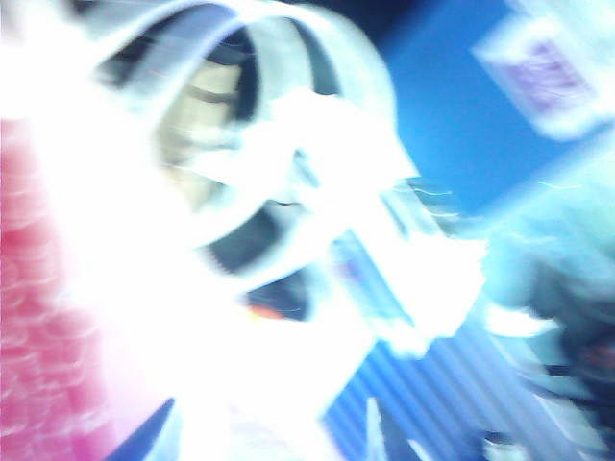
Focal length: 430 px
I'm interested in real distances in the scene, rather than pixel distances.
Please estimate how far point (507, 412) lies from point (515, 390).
1.6 inches.
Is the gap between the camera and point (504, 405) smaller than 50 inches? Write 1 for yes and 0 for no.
1
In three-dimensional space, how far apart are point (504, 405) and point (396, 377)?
7.5 inches.
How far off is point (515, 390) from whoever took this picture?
29.4 inches.
